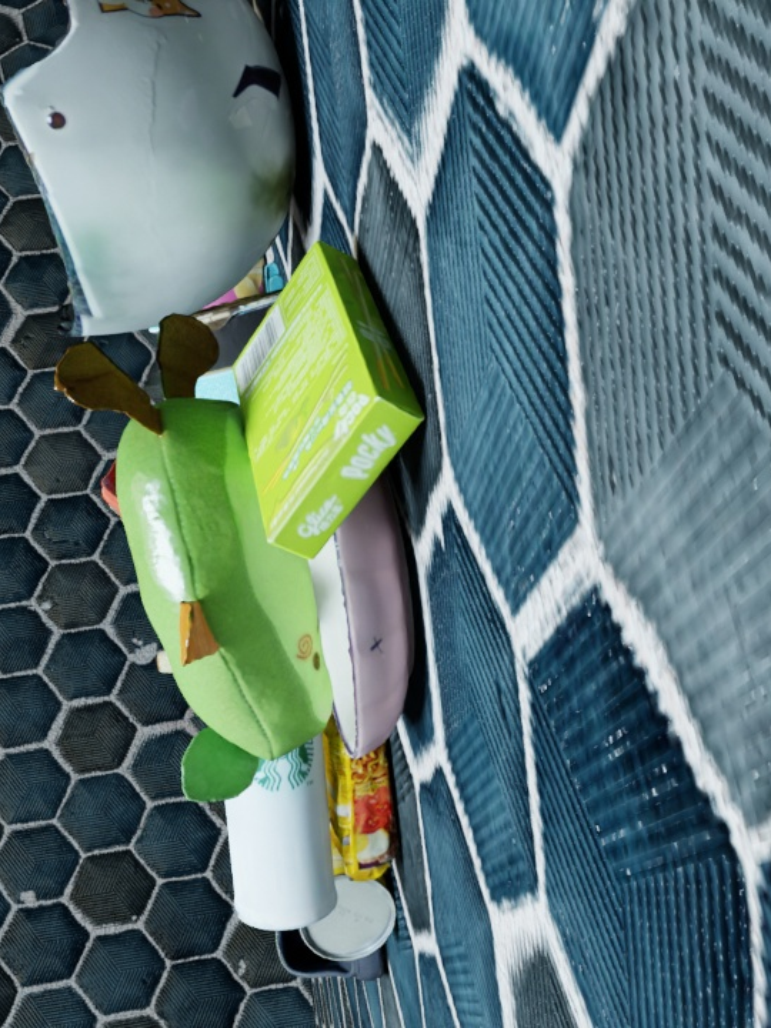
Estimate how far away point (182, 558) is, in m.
0.627
